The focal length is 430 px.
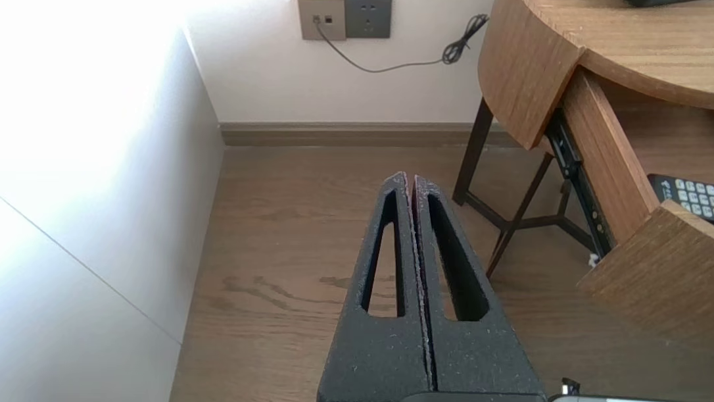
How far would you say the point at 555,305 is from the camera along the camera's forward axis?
2.799ft

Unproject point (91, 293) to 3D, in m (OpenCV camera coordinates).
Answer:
(-0.345, 0.120, 0.559)

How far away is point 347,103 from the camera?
101.0 cm

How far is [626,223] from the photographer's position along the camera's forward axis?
0.38 m

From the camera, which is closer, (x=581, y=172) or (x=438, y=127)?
(x=581, y=172)

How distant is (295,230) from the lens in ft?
3.18

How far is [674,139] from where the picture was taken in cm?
47.5

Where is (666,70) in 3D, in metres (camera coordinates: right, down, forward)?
(0.298, -0.126, 0.398)

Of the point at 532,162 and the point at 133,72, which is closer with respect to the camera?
the point at 133,72

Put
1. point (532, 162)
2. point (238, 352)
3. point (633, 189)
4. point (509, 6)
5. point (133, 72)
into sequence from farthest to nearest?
point (532, 162)
point (238, 352)
point (133, 72)
point (509, 6)
point (633, 189)

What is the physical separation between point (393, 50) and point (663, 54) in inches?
21.74

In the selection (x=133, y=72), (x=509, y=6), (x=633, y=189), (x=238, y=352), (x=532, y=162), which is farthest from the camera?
(x=532, y=162)

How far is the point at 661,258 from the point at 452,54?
664mm

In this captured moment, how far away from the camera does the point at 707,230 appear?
0.29 meters

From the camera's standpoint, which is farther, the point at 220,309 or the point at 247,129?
the point at 247,129

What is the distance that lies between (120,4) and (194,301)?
21.65 inches

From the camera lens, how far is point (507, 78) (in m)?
0.53

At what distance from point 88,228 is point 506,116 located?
559mm

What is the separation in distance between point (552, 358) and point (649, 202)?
0.54m

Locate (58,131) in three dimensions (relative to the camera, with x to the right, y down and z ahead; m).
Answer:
(-0.343, -0.080, 0.496)

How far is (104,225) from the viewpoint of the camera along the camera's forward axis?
1.926 feet

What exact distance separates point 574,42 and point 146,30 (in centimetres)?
63.3

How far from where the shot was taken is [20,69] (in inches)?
17.45
